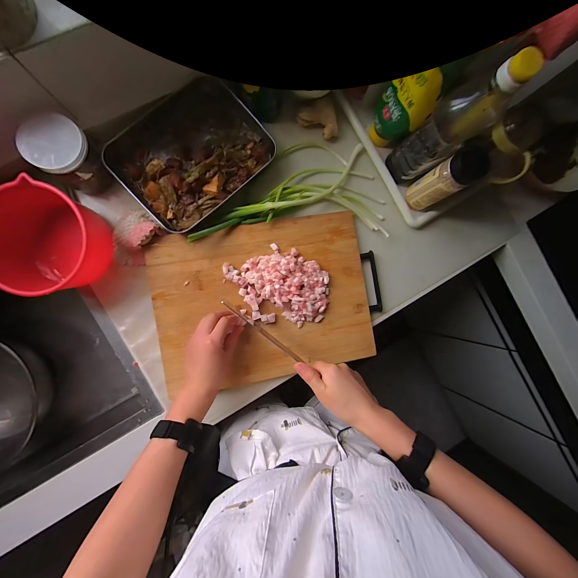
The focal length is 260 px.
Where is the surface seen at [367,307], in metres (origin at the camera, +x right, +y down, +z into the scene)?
(0.158, 0.037, 0.519)

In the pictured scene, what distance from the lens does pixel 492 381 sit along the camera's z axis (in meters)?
1.022

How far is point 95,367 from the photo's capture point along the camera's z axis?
0.644m

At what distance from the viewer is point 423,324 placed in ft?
4.004

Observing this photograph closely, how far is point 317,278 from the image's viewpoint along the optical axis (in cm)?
49.1

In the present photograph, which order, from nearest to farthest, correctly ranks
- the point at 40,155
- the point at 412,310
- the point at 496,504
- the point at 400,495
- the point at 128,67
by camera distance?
the point at 400,495 → the point at 496,504 → the point at 40,155 → the point at 128,67 → the point at 412,310

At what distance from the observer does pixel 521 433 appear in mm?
1012

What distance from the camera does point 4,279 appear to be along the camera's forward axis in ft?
1.365

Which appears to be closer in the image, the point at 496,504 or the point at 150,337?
the point at 496,504

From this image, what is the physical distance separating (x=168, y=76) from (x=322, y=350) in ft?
1.991

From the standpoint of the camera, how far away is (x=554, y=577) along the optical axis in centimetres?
22.0

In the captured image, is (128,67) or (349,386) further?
(128,67)

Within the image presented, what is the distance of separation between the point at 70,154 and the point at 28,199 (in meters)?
0.130

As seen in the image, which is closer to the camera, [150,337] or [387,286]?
[150,337]

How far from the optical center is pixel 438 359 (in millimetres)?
1271

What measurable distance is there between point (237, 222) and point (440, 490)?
482 millimetres

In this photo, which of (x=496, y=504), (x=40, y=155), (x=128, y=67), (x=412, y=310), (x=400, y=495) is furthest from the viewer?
(x=412, y=310)

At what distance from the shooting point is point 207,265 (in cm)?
48.0

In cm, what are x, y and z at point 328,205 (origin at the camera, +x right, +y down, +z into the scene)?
(8.2, -17.2, 53.4)

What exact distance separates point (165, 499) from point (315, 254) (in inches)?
16.68

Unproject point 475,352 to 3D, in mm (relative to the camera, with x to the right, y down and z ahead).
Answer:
(744, 254, 1033)

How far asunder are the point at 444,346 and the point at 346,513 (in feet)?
3.874

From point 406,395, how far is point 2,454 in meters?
1.665
